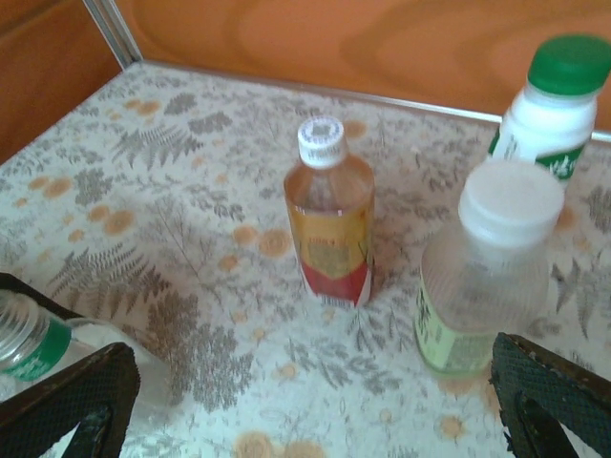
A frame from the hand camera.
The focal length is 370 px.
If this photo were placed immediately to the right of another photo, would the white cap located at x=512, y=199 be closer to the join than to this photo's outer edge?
no

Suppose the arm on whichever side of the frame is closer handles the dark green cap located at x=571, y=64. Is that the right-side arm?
yes

